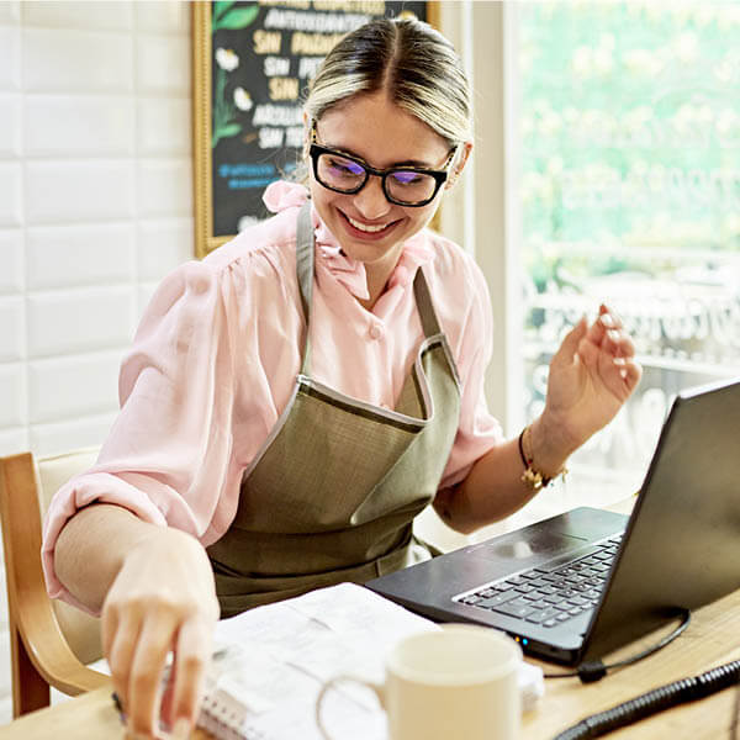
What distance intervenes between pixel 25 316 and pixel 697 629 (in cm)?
154

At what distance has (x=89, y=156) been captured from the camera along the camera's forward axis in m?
2.38

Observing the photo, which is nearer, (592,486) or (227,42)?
(227,42)

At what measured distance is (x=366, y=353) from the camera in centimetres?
162

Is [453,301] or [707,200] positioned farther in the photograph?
[707,200]

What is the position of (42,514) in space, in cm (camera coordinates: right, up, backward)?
(-48, -21, -170)

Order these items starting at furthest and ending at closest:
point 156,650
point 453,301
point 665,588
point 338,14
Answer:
point 338,14 → point 453,301 → point 665,588 → point 156,650

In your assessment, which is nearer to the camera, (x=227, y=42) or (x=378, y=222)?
(x=378, y=222)

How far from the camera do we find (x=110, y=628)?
0.89 metres

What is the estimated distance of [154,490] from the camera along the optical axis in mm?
1393

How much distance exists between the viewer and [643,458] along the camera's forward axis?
3078 millimetres

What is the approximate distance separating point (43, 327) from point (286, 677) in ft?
4.94

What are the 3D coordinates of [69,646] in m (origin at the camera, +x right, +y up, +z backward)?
(-0.44, -0.40, -1.71)

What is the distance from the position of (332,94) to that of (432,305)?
38 centimetres

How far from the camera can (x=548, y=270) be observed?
3.15m

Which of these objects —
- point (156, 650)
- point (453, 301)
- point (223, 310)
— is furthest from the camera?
point (453, 301)

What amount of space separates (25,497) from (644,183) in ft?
6.15

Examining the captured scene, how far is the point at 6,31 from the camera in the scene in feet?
7.29

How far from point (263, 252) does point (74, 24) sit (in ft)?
3.30

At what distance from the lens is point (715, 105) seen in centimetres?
279

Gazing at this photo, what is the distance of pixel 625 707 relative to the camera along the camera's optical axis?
1.01m

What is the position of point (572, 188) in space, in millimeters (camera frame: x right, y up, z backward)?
(536, 480, -3088)

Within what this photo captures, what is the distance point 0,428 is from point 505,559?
1289 millimetres
